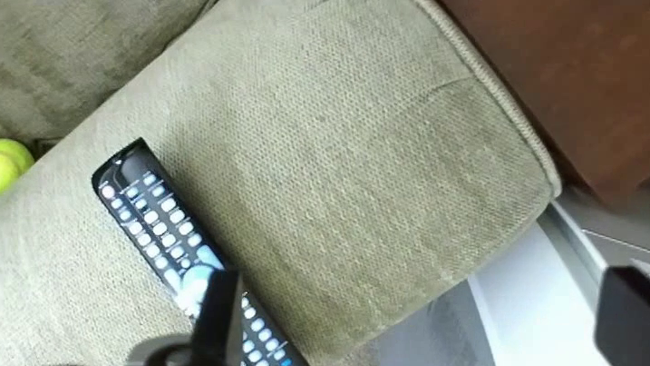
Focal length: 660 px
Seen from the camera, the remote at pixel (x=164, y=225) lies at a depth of 425 millimeters.
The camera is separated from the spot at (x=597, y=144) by 567 millimeters.
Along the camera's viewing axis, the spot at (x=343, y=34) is 458 millimeters out.
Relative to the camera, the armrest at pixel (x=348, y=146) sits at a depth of 445 millimeters.
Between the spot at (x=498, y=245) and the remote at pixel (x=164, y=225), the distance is 236 millimeters.
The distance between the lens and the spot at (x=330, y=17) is 466 millimeters.
